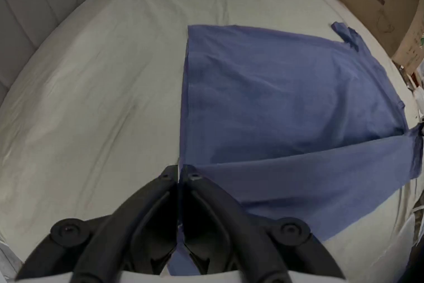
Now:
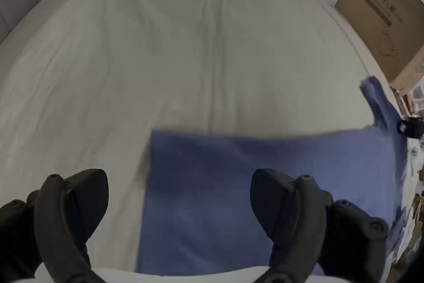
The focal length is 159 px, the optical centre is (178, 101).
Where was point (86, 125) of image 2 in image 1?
[146, 56]
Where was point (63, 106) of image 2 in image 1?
[128, 50]
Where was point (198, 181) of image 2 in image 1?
[215, 75]
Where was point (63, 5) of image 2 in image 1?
[108, 3]
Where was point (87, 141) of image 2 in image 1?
[147, 62]
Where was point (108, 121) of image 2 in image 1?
[160, 53]
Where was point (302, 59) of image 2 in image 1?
[286, 27]
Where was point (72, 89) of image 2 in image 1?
[133, 42]
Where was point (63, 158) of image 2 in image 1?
[129, 72]
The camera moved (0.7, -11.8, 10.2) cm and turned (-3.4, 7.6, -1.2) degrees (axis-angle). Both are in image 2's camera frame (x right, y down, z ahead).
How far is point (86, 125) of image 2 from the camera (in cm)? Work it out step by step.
In image 1: (146, 56)
Lens distortion: too large to triangulate
Depth ≈ 14.4 cm
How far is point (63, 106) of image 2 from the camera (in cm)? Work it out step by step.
In image 1: (128, 50)
Lens distortion: too large to triangulate
Depth ≈ 15.3 cm
